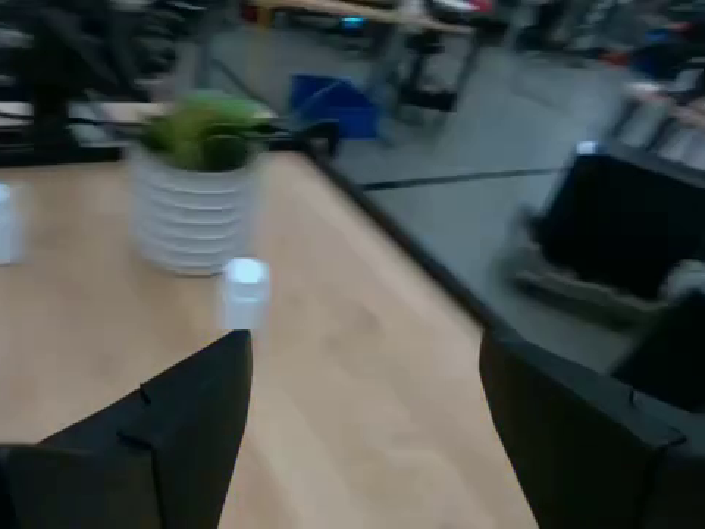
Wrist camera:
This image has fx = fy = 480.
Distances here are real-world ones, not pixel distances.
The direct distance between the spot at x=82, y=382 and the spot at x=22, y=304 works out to 11 cm.
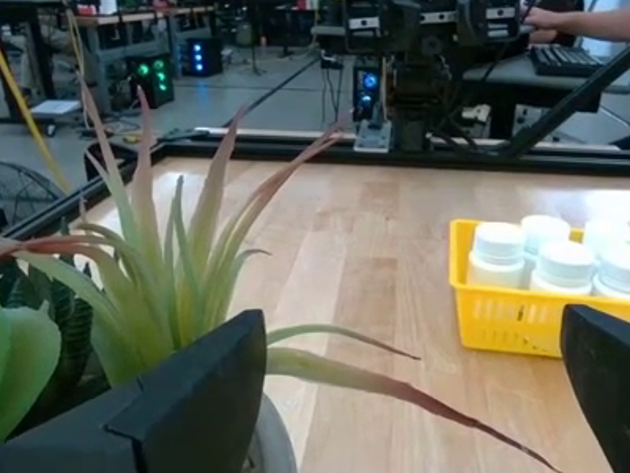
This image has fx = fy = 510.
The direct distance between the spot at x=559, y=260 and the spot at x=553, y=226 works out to 4 cm.
